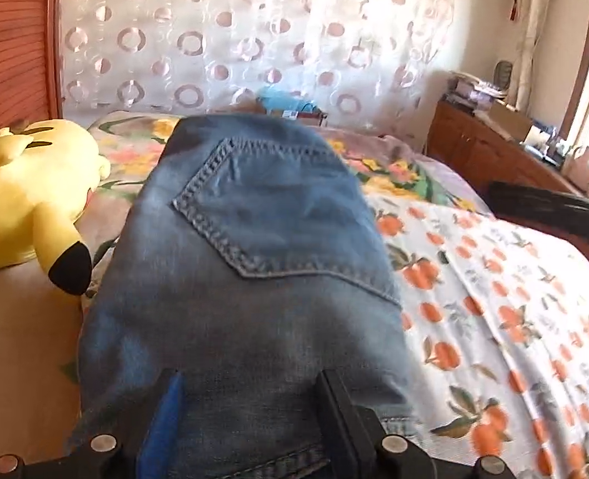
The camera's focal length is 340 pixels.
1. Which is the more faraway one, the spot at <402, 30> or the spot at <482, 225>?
The spot at <402, 30>
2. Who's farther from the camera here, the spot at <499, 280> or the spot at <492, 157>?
The spot at <492, 157>
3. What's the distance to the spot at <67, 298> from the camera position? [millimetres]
381 mm
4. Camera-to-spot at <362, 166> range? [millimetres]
1120 mm
